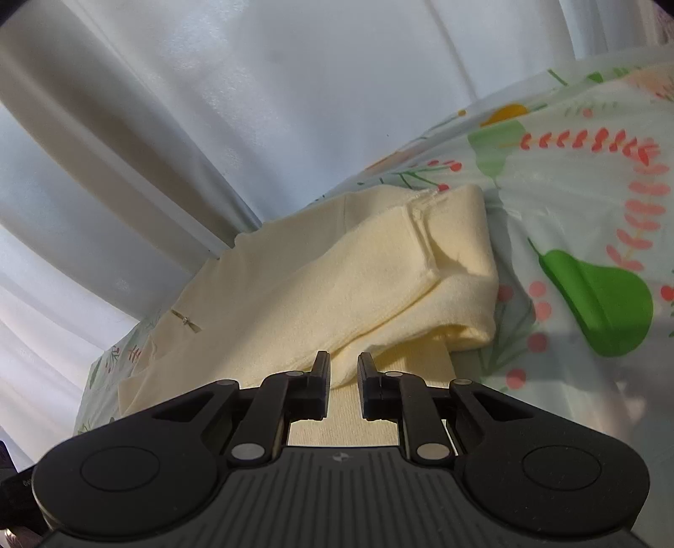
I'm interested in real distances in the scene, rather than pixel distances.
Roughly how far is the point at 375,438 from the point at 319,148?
1.101 ft

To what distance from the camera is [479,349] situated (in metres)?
0.168

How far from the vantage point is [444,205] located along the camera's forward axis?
215 millimetres

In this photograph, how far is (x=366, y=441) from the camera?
0.166 meters

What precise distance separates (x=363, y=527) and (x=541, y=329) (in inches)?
6.12

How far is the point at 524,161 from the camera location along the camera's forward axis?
21.1cm

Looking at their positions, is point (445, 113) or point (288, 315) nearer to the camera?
point (288, 315)

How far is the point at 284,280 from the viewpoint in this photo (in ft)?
0.936

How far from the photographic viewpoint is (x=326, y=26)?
0.252 meters

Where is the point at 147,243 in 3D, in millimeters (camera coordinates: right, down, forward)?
(-294, -64, 410)

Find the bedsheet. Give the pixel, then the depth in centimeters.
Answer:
(590,211), 16.1 centimeters

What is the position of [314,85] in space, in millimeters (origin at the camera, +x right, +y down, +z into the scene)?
(-31, -230, 307)

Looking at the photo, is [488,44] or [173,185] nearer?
[488,44]

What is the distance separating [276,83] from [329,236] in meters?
0.191

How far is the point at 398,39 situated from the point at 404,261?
26.6 centimetres

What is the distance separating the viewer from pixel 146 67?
0.773 feet

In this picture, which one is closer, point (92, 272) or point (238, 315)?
point (238, 315)

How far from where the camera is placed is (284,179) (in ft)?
1.289
